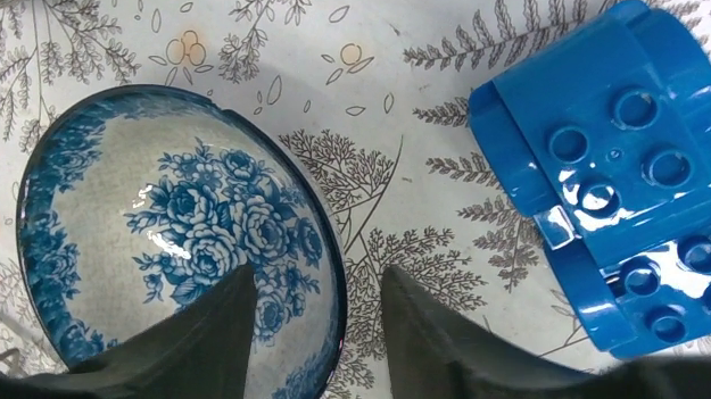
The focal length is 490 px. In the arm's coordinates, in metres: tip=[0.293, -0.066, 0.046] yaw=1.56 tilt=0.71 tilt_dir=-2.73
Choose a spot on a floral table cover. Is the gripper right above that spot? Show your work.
Floral table cover: at (340, 34)
Spot straight below the gripper: (356, 238)
Offset right in the image ≈ -0.006 m
Offset up in the image ≈ 0.074 m
Image right, in the arm's axes = (cos(yaw), sin(yaw)) = (cos(1.56), sin(1.56)) = (0.011, 1.000)
Image up, in the arm's axes = (-sin(yaw), cos(yaw)) = (-1.000, 0.011)
Move = offset right × image right + offset up × image up = -0.006 × (0.011, 1.000) + 0.074 × (-1.000, 0.011) = (-0.074, -0.005) m
New position = tip + move = (0.293, -0.066) + (-0.074, -0.005) = (0.219, -0.071) m
Distance to move = √((-0.074)² + (-0.005)²) = 0.074 m
Lined up (within 0.02 m)? 0.074 ≥ 0.02, so no
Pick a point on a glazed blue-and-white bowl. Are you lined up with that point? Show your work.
Glazed blue-and-white bowl: at (168, 198)
Spot straight below the gripper: (356, 238)
Offset right in the image ≈ -0.072 m
Offset up in the image ≈ 0.014 m
Image right, in the arm's axes = (cos(yaw), sin(yaw)) = (cos(1.56), sin(1.56)) = (0.011, 1.000)
Image up, in the arm's axes = (-sin(yaw), cos(yaw)) = (-1.000, 0.011)
Move = offset right × image right + offset up × image up = -0.072 × (0.011, 1.000) + 0.014 × (-1.000, 0.011) = (-0.015, -0.072) m
New position = tip + move = (0.293, -0.066) + (-0.015, -0.072) = (0.278, -0.138) m
Distance to move = √((-0.015)² + (-0.072)²) = 0.074 m
Lined up (within 0.02 m)? 0.074 ≥ 0.02, so no
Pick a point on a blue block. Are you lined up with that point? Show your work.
Blue block: at (668, 230)
Spot straight below the gripper: (356, 238)
Offset right in the image ≈ 0.092 m
Offset up in the image ≈ 0.019 m
Image right, in the arm's axes = (cos(yaw), sin(yaw)) = (cos(1.56), sin(1.56)) = (0.011, 1.000)
Image up, in the arm's axes = (-sin(yaw), cos(yaw)) = (-1.000, 0.011)
Move = offset right × image right + offset up × image up = 0.092 × (0.011, 1.000) + 0.019 × (-1.000, 0.011) = (-0.018, 0.092) m
New position = tip + move = (0.293, -0.066) + (-0.018, 0.092) = (0.275, 0.026) m
Distance to move = √((-0.018)² + 0.092²) = 0.094 m
Lined up (within 0.02 m)? 0.094 ≥ 0.02, so no
